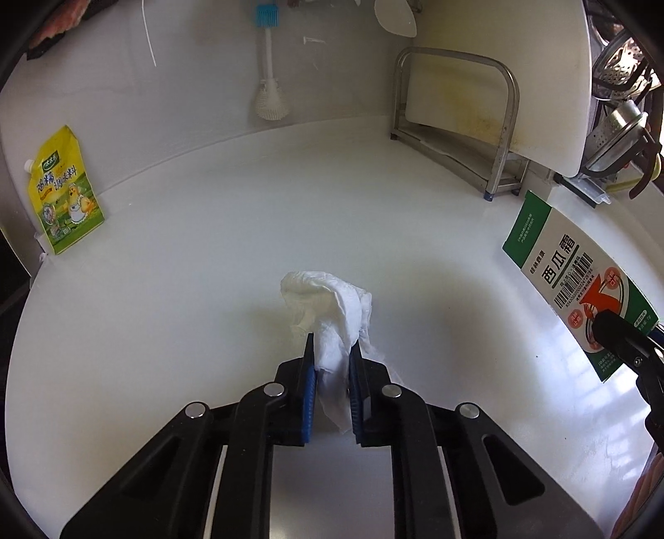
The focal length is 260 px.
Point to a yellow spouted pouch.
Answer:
[62,190]

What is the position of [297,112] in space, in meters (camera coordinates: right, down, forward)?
(-0.051, -0.241, 0.315)

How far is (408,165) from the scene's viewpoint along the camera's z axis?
12.18 inches

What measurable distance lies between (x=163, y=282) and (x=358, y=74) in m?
0.38

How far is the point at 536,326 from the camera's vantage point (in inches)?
5.62

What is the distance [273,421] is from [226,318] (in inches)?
4.08

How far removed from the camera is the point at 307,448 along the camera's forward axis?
0.10 metres

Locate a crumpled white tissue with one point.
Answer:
[333, 316]

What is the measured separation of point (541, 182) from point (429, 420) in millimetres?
343

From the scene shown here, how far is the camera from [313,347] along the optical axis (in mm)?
105

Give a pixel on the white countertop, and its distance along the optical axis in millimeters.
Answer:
(207,227), 227 millimeters

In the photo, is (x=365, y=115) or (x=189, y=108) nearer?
(x=189, y=108)

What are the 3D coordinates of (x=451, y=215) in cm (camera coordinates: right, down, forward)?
(12.0, -6.2, 23.1)

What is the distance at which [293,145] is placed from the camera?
1.115ft

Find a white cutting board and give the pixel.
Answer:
(518, 71)

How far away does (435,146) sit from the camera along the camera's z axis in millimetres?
305

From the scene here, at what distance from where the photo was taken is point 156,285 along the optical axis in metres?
0.18

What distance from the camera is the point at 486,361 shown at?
13.1 cm

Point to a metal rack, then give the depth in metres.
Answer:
(456, 119), 0.251 metres

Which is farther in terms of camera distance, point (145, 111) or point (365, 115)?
point (365, 115)

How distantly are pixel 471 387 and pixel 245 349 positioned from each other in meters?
0.14

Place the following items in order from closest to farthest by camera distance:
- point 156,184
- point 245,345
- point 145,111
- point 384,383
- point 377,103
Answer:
point 384,383 < point 245,345 < point 145,111 < point 156,184 < point 377,103

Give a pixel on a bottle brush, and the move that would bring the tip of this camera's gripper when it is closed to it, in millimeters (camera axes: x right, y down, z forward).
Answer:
[272,103], offset (-81, -273, 152)
